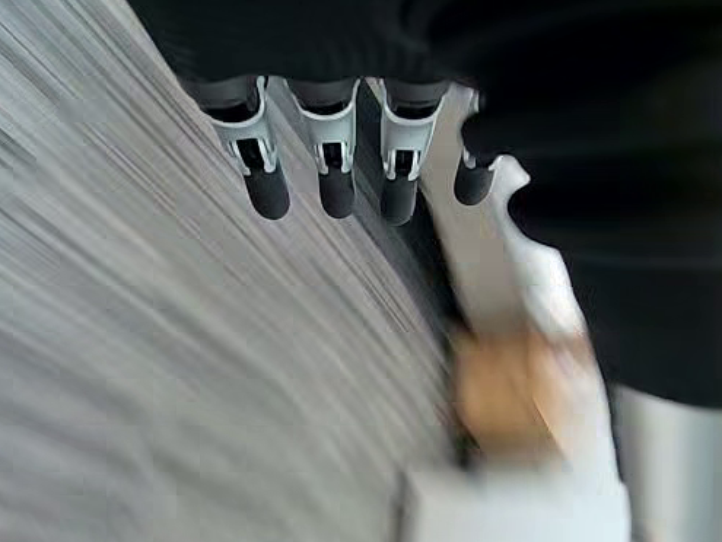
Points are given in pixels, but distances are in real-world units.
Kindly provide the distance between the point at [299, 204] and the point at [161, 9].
767 millimeters.
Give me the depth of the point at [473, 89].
76 millimeters.
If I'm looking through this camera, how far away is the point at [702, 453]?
77 millimeters.
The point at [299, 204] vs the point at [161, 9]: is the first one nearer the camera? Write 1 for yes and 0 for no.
0
